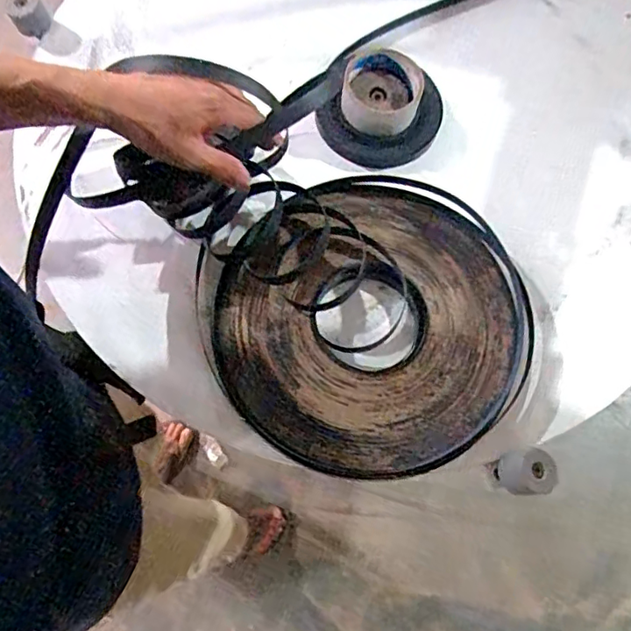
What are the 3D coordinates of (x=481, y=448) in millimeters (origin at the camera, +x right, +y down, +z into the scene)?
(156, 125, 524)

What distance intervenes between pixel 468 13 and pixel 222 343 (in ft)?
1.61

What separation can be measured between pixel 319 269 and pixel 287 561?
41.71 inches

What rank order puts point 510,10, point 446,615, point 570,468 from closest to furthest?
point 510,10
point 446,615
point 570,468

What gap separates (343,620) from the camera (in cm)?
133.3

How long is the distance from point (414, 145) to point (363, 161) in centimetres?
5.9

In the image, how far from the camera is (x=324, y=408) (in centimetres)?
52.1

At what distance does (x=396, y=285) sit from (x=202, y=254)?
7.82 inches

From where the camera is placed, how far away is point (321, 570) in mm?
1374

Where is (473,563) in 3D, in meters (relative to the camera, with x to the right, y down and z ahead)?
(0.382, 0.598, 1.347)

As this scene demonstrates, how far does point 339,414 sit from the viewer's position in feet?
1.71

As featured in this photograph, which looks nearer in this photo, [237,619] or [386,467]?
[386,467]

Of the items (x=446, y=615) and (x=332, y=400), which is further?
(x=446, y=615)

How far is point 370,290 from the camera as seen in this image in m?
0.58

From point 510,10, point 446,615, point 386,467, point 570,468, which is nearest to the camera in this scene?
point 386,467

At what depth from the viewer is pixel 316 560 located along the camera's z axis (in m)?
1.38

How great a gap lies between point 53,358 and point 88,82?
21.4 cm

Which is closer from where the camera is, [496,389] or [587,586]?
[496,389]

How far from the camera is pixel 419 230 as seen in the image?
0.58 metres

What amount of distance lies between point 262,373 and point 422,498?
39.11 inches

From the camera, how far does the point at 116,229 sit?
0.58 meters

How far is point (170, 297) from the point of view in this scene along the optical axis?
567mm

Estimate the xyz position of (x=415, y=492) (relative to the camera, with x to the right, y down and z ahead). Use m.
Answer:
(0.250, 0.442, 1.391)
